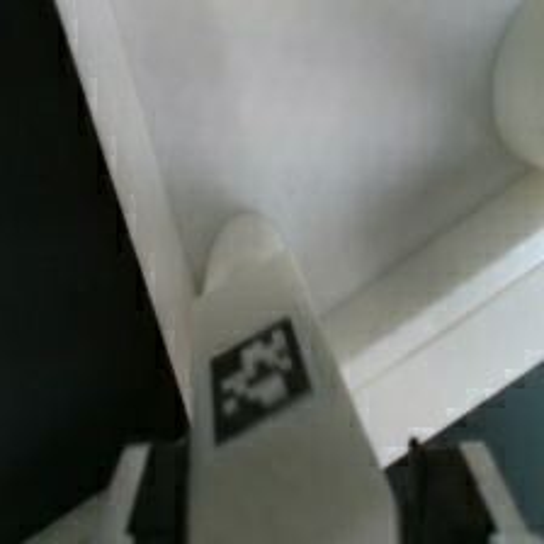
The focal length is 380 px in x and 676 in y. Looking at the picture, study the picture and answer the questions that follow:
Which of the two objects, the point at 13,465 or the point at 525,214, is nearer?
the point at 525,214

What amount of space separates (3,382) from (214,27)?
0.371ft

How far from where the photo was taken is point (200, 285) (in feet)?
0.487

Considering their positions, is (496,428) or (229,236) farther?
(496,428)

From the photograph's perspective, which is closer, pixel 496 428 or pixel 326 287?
pixel 326 287

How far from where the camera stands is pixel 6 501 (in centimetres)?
16.0

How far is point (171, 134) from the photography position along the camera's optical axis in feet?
0.451

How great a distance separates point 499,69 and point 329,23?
0.064 metres

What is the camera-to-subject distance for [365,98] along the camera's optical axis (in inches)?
5.55

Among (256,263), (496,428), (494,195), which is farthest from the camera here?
(496,428)

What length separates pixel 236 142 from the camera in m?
0.140

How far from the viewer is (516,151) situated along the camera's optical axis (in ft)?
0.468

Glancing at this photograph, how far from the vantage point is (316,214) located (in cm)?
14.8

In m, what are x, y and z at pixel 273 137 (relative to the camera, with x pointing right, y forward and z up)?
(-0.001, 0.141, 0.027)

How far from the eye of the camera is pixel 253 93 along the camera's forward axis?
5.41 inches

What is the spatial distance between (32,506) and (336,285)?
5.40 inches

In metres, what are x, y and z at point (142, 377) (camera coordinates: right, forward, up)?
(-0.054, 0.155, -0.025)

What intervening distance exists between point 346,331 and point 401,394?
2.3cm

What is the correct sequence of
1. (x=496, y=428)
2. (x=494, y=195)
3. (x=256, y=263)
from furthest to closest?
(x=496, y=428), (x=494, y=195), (x=256, y=263)

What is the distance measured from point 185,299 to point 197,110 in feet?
0.125

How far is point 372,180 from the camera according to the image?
0.147 meters

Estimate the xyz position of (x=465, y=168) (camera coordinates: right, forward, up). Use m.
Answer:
(0.073, 0.149, 0.022)
